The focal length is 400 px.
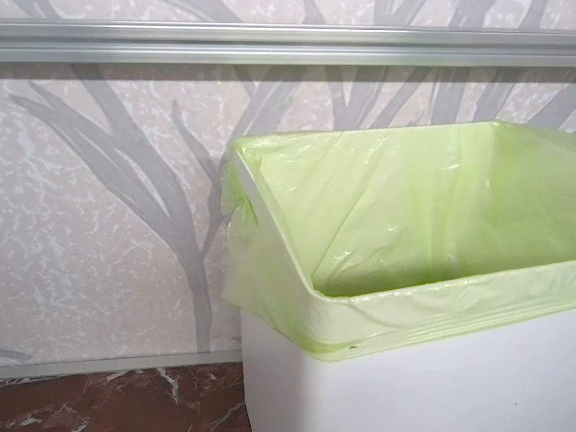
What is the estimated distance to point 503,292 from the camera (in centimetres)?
21.5

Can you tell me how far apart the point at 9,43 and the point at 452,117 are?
1.509 feet

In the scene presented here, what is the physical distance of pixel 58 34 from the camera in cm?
35.6

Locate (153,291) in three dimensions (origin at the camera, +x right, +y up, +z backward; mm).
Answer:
(-183, -97, -527)

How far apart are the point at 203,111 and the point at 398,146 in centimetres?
20.4

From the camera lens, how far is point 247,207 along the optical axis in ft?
0.96

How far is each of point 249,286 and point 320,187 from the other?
0.17 meters

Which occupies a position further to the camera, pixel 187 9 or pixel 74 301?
pixel 74 301

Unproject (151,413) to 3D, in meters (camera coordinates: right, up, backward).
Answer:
(-0.171, -0.231, -0.472)

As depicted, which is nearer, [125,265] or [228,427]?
[228,427]

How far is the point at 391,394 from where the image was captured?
0.23 m

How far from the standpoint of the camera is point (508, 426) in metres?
0.30

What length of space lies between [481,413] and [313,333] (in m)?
0.16

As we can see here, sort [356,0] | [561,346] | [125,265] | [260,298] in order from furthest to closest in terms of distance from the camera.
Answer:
[125,265]
[356,0]
[561,346]
[260,298]

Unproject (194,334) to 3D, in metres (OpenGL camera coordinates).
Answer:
(-0.139, -0.164, -0.570)

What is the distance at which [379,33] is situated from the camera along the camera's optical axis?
410 millimetres

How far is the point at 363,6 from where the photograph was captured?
42.1 cm

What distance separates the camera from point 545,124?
1.700ft

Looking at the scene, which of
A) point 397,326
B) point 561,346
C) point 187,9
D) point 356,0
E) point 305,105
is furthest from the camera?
point 305,105

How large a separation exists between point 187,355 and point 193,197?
9.15 inches

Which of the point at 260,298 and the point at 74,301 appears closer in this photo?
the point at 260,298

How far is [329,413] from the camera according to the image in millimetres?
226

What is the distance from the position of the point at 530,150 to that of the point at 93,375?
56.5cm
